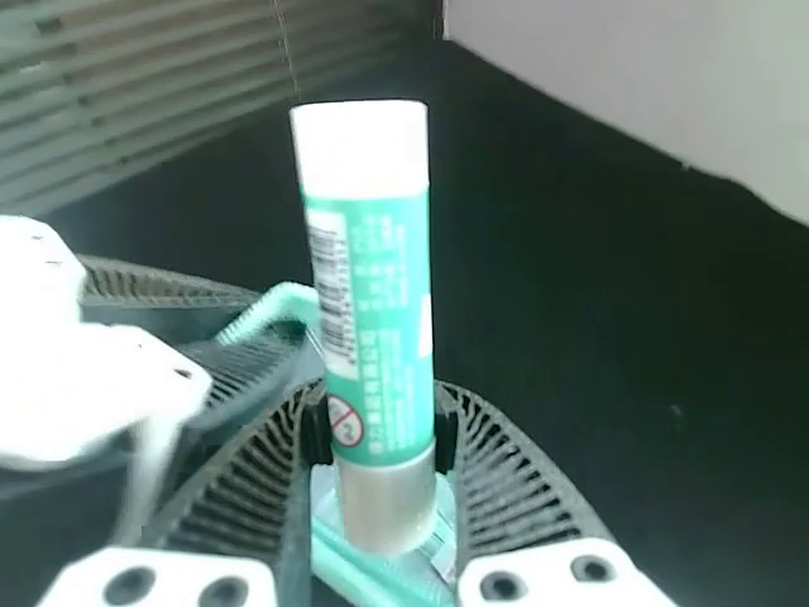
Would the glue stick located at [368, 318] make it through a 1.1 cm-wide passage? Answer yes or no.
Answer:
No.
What is the depth value of the glue stick located at [368, 318] in cm? Roughly is fine.
Answer:
11 cm from the camera.
